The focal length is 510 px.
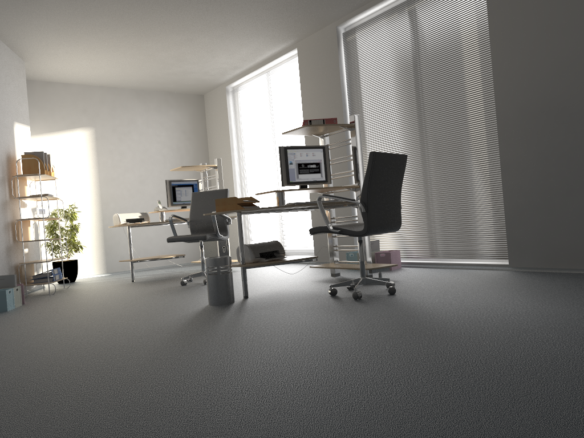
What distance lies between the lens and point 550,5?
4113 millimetres

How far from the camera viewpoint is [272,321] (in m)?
3.12

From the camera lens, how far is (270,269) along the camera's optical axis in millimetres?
6574

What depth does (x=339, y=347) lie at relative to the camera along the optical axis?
237 centimetres

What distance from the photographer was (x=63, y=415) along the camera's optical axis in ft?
5.77

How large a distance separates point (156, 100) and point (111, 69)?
4.40 ft

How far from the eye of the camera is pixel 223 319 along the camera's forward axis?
3.31m

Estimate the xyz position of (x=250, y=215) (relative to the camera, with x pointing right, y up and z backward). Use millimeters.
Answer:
(-669, 51, -8184)

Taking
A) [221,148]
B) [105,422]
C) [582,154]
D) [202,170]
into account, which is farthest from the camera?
[221,148]

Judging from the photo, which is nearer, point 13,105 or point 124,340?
point 124,340

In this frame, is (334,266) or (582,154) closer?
(582,154)

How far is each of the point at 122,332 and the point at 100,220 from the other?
5.18 m

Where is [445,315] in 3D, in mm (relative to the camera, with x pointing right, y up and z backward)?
(875, -547, -2880)

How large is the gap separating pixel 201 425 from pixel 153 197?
7226mm

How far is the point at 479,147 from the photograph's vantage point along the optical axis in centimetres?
479

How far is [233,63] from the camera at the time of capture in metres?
7.46

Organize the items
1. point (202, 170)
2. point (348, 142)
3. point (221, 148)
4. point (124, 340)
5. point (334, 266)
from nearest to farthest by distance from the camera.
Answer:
point (124, 340)
point (334, 266)
point (348, 142)
point (202, 170)
point (221, 148)

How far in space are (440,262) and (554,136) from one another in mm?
1658

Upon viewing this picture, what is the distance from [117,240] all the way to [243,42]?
3699 mm

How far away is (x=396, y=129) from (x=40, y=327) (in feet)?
13.0

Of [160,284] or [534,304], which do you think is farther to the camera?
[160,284]

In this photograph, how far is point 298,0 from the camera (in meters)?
5.50

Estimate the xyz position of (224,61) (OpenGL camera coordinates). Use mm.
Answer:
(-982, 2283, -7349)
